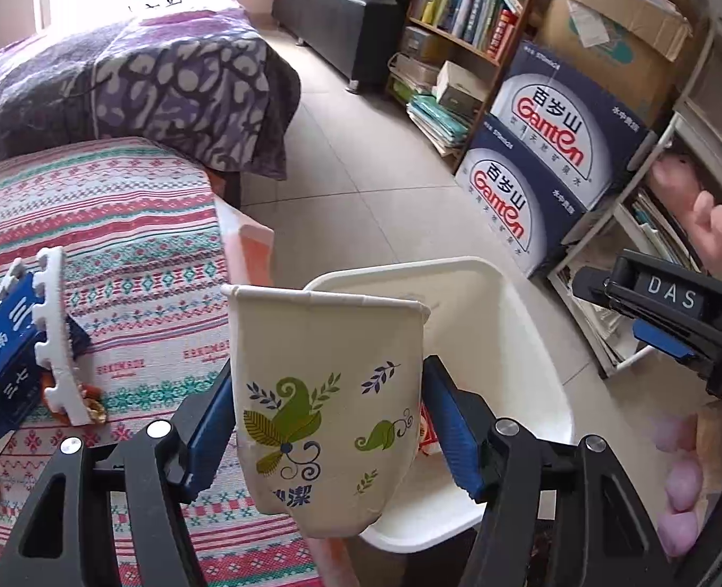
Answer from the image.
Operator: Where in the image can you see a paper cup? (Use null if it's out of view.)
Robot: (330,409)
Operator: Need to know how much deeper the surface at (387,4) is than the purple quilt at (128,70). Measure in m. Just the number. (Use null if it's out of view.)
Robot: 0.47
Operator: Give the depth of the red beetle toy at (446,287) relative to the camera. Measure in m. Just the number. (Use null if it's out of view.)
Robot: null
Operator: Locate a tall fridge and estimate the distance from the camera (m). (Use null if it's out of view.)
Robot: null
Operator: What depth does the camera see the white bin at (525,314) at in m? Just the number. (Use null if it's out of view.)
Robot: 0.30
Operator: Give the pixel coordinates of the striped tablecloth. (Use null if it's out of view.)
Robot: (102,229)
